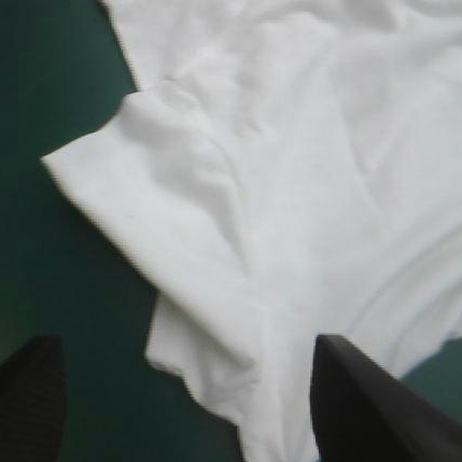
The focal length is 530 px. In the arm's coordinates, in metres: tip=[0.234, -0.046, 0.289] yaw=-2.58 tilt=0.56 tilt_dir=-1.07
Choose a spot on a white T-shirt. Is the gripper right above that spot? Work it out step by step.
White T-shirt: at (313, 169)
Going straight down, the gripper lands at: (180, 349)
Offset right in the image ≈ 0.090 m
Offset up in the image ≈ 0.111 m
Image right, in the arm's axes = (cos(yaw), sin(yaw)) = (cos(-2.58), sin(-2.58)) = (-0.846, -0.533)
Image up, in the arm's axes = (-sin(yaw), cos(yaw)) = (0.533, -0.846)
Move = offset right * image right + offset up * image up = 0.090 * (-0.846, -0.533) + 0.111 * (0.533, -0.846) = (-0.017, -0.142) m
New position = tip + move = (0.234, -0.046) + (-0.017, -0.142) = (0.217, -0.188) m
Distance to move = sqrt((-0.017)^2 + (-0.142)^2) = 0.143 m
Lined up (within 0.02 m)? 0.143 >= 0.02, so no
